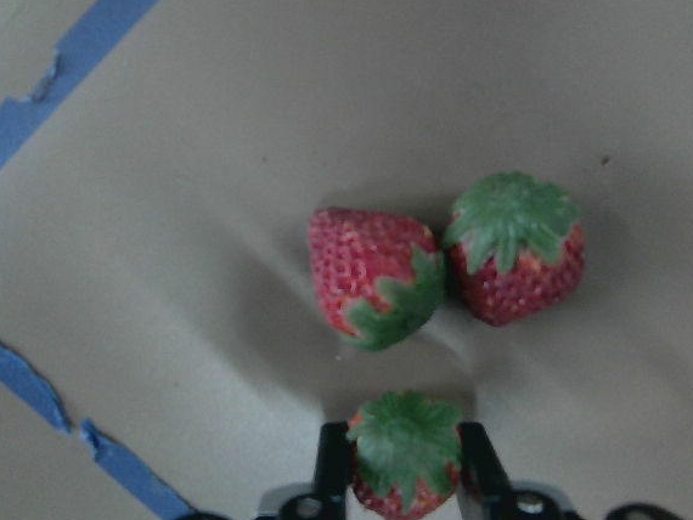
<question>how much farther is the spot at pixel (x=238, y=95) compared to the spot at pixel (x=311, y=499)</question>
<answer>Estimated 24 mm.</answer>
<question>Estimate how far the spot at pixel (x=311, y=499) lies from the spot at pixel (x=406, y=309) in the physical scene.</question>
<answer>I'd say 44 mm.</answer>
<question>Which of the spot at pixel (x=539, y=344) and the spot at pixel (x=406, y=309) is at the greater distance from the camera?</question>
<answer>That would be the spot at pixel (x=539, y=344).</answer>
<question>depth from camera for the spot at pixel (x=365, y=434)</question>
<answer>Estimated at 140 mm.</answer>
